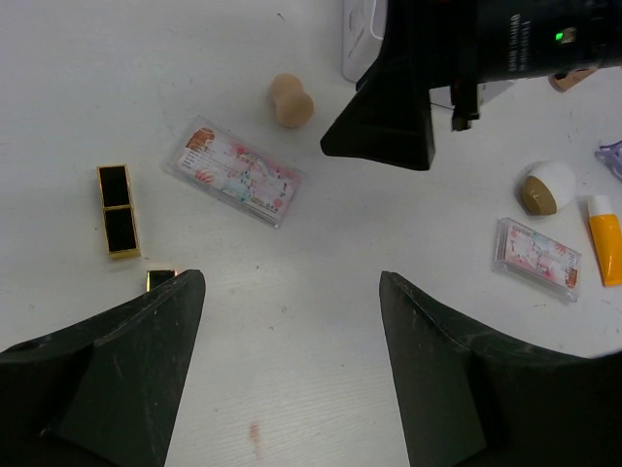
Lateral shift needed to align the end effector with the white box at (363, 15)?
A) 6.5cm right
B) 6.5cm left
=> A
Compute the distance along the gripper's forward axis from the finger tips to the white box at (363, 15).
A) 34.3cm
B) 75.3cm
=> A
How far would my fingertips travel in a straight line to get to the tan bottle at (294, 106)?
A) 26.5cm
B) 64.4cm
C) 41.3cm
D) 100.4cm
=> A
